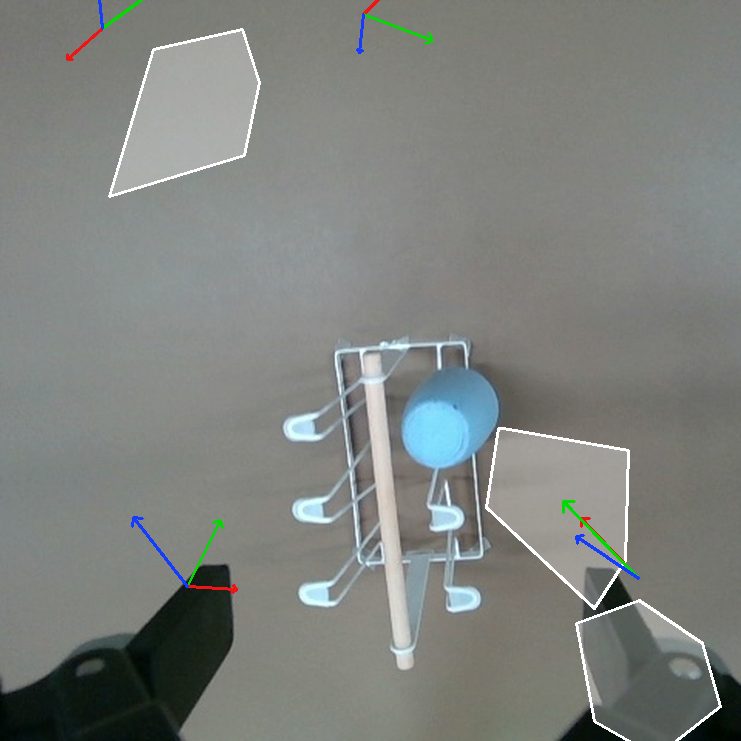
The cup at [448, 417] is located 286 millimetres from the end effector's fingertips.
